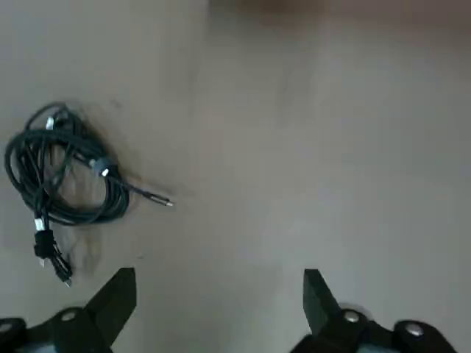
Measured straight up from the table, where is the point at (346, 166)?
about 0.000m

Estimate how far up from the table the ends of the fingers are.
about 0.190m

